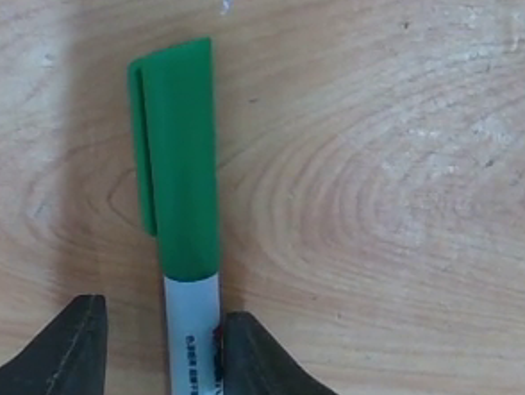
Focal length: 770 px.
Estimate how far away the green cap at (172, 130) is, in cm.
13.3
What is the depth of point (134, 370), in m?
0.16
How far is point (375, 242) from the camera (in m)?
0.14
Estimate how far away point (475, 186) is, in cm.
13.8
